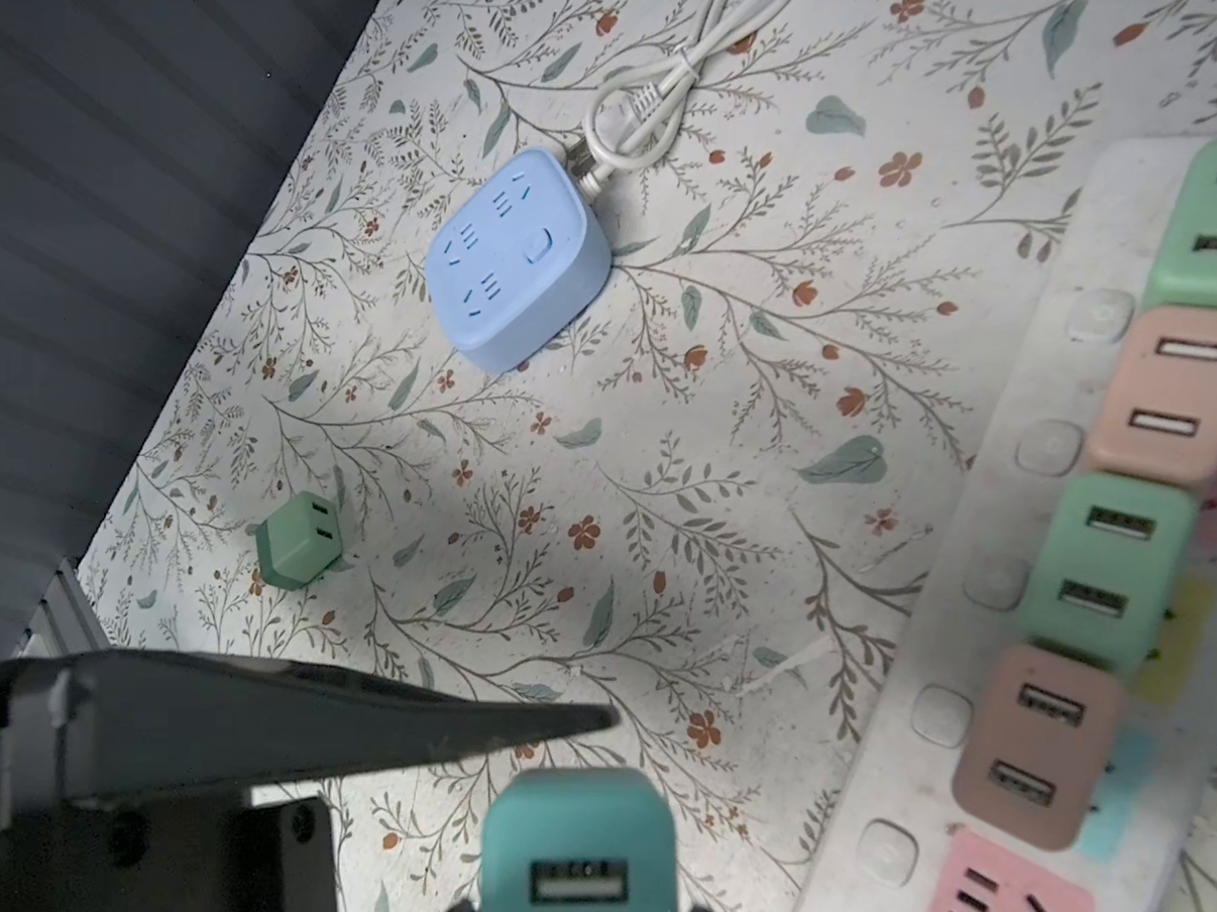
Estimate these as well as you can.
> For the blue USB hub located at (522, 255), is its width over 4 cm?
Yes
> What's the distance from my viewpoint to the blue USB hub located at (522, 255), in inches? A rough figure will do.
Approximately 14 in.
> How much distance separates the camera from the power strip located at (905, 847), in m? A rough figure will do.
Roughly 0.20 m from the viewpoint.
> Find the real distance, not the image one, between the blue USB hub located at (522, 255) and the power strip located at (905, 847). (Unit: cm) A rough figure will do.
My estimate is 30 cm.
